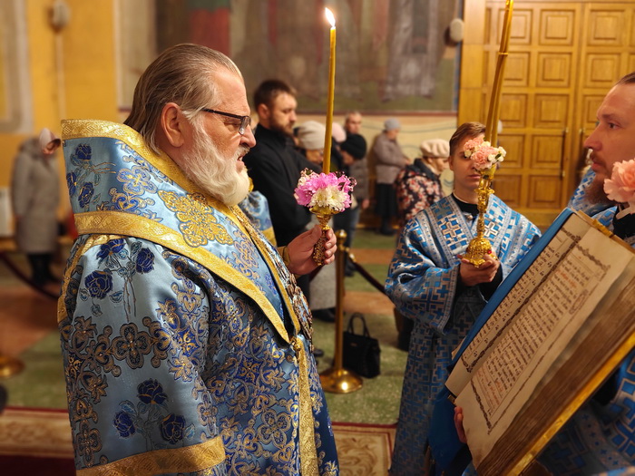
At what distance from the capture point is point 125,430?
1.21 meters

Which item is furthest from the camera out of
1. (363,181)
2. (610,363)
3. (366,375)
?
(363,181)

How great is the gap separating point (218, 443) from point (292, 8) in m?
8.21

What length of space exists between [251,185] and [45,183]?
3.22 metres

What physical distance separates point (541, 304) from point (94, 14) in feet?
30.1

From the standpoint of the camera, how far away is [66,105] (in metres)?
8.87

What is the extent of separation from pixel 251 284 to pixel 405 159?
7.41 m

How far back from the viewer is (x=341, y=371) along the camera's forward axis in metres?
3.81

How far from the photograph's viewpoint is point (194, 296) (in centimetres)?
127

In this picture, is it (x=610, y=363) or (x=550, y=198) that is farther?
(x=550, y=198)

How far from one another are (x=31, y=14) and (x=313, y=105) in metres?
4.09

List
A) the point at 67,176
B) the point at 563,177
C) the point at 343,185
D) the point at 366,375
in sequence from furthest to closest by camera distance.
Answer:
the point at 563,177 → the point at 366,375 → the point at 343,185 → the point at 67,176

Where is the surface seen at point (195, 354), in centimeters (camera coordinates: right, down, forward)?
(-27, 26, 128)

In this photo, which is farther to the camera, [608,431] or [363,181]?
[363,181]

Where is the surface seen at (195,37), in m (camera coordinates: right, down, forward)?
(-1.85, -3.05, 8.77)

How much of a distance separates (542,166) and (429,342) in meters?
5.06

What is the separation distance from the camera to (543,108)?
6957 millimetres

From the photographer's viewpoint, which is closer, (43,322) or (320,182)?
(320,182)

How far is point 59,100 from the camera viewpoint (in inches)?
345

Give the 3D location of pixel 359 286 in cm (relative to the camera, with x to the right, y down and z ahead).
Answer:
(44, 50, 604)

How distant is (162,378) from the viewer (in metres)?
1.20

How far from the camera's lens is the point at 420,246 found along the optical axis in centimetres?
214

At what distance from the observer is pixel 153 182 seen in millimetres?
1353
